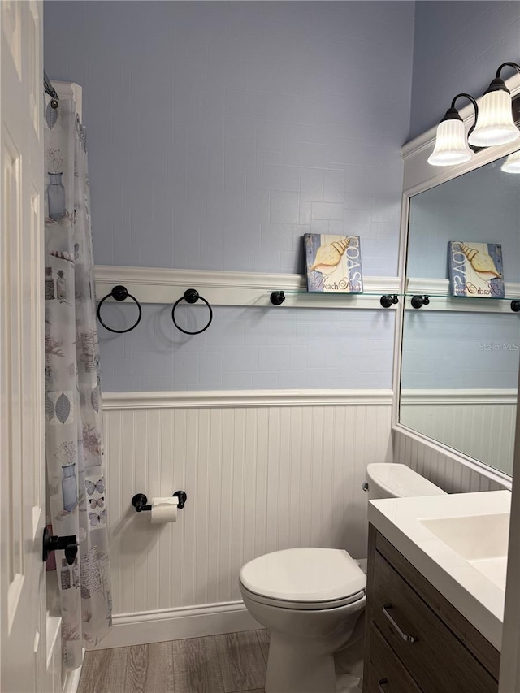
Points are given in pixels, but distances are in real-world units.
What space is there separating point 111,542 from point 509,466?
1608 millimetres

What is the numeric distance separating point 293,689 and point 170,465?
3.18ft

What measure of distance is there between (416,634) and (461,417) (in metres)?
0.96

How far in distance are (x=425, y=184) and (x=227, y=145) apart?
2.87 feet

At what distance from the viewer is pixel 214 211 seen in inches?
86.9

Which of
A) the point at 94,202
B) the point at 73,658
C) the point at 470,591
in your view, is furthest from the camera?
the point at 94,202

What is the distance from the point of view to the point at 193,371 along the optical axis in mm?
2230

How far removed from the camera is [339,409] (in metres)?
2.40

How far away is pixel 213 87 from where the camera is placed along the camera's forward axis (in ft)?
7.11

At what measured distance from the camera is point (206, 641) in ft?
7.39

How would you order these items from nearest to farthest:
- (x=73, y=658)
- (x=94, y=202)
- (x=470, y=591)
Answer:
(x=470, y=591)
(x=73, y=658)
(x=94, y=202)

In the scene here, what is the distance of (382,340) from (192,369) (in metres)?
0.91

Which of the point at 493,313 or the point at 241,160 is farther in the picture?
the point at 241,160

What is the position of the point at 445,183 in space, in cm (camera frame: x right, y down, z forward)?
(76, -67, 209)

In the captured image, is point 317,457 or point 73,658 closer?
point 73,658

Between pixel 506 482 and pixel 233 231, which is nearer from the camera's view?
pixel 506 482

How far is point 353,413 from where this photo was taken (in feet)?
7.95

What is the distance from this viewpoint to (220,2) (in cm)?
214

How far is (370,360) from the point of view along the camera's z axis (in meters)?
2.42

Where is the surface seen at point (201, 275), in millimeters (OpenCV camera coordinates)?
(-252, -306, 2182)

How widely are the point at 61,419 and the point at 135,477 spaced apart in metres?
0.81

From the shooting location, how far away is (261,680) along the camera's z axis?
2.01 meters

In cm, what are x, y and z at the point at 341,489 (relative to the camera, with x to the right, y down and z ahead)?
(39, 68, 242)
